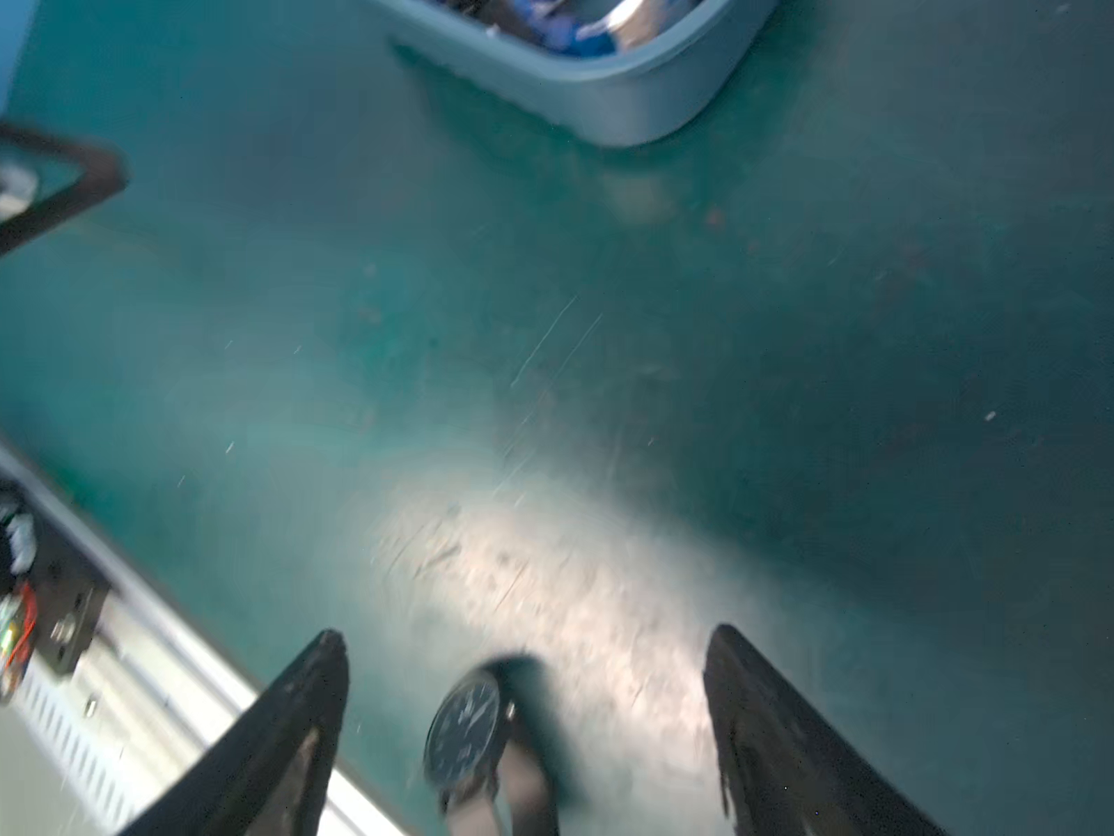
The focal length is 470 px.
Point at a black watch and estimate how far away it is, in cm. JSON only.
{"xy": [480, 761], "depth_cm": 17.0}
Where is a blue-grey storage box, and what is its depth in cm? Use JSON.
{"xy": [628, 97], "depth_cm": 16.7}
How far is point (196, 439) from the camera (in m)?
0.300
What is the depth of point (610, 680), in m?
0.191
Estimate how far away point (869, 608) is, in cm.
16.2
